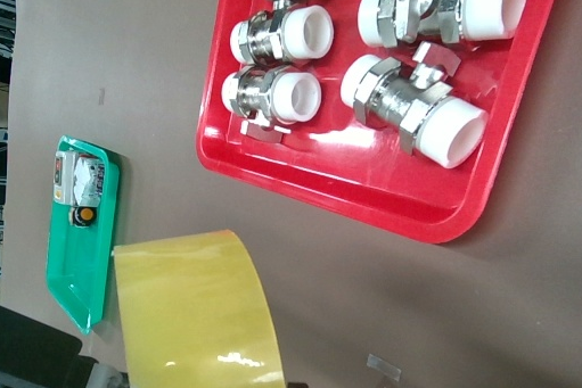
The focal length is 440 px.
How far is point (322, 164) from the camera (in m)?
0.397
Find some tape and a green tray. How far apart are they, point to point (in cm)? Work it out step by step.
Tape: at (204, 363), depth ~ 13.5 cm
Green tray: at (78, 257), depth ~ 87.2 cm
Difference across the image ~ 32.1 cm
Depth difference = 87.2 - 13.5 = 73.7 cm
Total distance = sqrt(difference across the image**2 + depth difference**2) = sqrt(32.1**2 + 73.7**2) = 80.4 cm
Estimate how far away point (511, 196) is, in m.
0.283
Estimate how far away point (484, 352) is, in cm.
29.8
